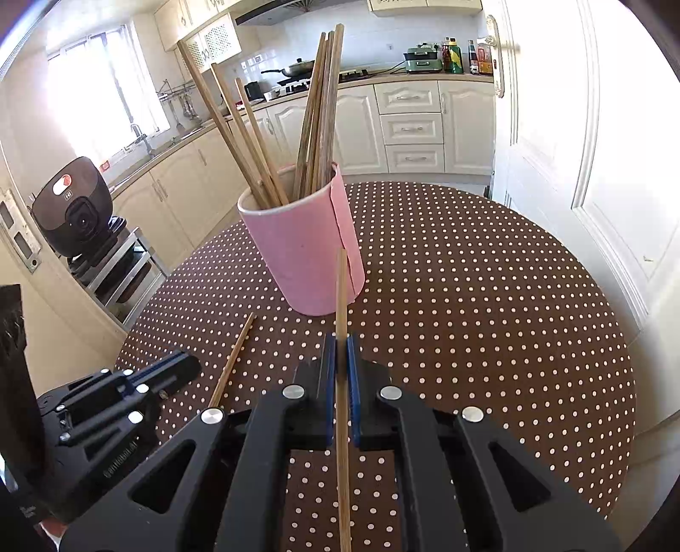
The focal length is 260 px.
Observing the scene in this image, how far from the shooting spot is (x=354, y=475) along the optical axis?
13.3 cm

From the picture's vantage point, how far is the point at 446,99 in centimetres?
121.0

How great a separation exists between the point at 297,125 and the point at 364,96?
1.737 feet

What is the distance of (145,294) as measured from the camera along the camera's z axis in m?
0.74

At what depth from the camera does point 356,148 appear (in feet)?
5.42

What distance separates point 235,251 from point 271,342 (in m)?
0.17

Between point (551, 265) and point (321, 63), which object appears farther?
point (551, 265)

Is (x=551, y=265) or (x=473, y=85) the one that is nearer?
(x=551, y=265)

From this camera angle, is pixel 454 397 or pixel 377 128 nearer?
pixel 454 397

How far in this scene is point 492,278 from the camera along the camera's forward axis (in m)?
0.21

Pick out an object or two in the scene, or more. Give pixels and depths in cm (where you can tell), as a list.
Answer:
- white door (595, 149)
- dark cooker (72, 208)
- pink cup (298, 255): 18.0 cm

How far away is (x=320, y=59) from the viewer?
0.534 feet

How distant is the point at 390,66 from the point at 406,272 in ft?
6.82

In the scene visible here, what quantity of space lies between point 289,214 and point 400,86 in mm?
1598

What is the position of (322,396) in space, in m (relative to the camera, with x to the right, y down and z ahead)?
(-0.006, 0.040, 0.080)

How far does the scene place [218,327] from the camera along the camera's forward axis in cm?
24.5

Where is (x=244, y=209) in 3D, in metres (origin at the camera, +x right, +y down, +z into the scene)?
(-0.066, -0.046, 0.168)

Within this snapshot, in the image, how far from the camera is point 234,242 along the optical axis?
1.151 ft
